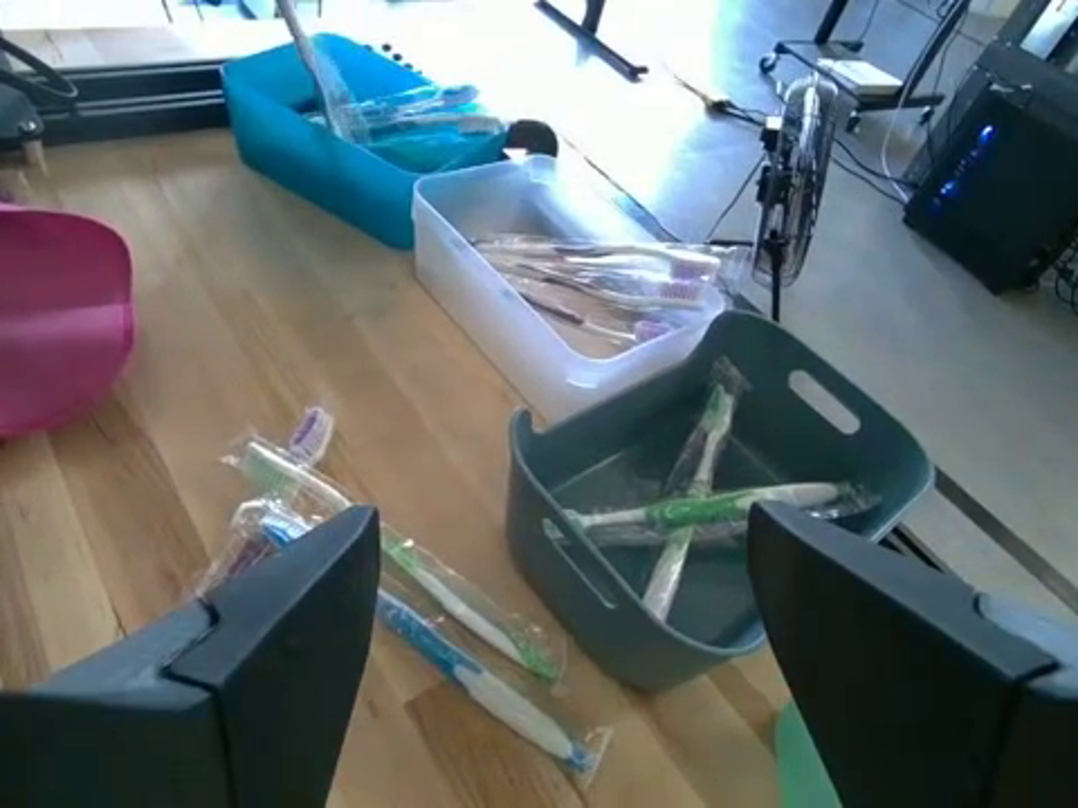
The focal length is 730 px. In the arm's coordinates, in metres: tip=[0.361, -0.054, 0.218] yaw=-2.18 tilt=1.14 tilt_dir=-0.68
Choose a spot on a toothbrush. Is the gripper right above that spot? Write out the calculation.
Toothbrush: at (486, 687)
Where the gripper would land: below the image
Offset right in the image ≈ 0.014 m
Offset up in the image ≈ 0.068 m
Image right, in the arm's axes = (cos(yaw), sin(yaw)) = (cos(-2.18), sin(-2.18)) = (-0.572, -0.820)
Image up, in the arm's axes = (-sin(yaw), cos(yaw)) = (0.820, -0.572)
Move = offset right * image right + offset up * image up = 0.014 * (-0.572, -0.820) + 0.068 * (0.820, -0.572) = (0.048, -0.050) m
New position = tip + move = (0.361, -0.054) + (0.048, -0.050) = (0.409, -0.104) m
Distance to move = sqrt(0.048^2 + (-0.050)^2) = 0.069 m
Lined up (within 0.02 m)? 0.069 >= 0.02, so no
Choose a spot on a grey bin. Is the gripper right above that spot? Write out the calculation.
Grey bin: at (591, 463)
Where the gripper would land: below the image
Offset right in the image ≈ 0.070 m
Offset up in the image ≈ 0.200 m
Image right, in the arm's axes = (cos(yaw), sin(yaw)) = (cos(-2.18), sin(-2.18)) = (-0.572, -0.820)
Image up, in the arm's axes = (-sin(yaw), cos(yaw)) = (0.820, -0.572)
Move = offset right * image right + offset up * image up = 0.070 * (-0.572, -0.820) + 0.200 * (0.820, -0.572) = (0.124, -0.172) m
New position = tip + move = (0.361, -0.054) + (0.124, -0.172) = (0.485, -0.226) m
Distance to move = sqrt(0.124^2 + (-0.172)^2) = 0.212 m
Lined up (within 0.02 m)? 0.212 >= 0.02, so no
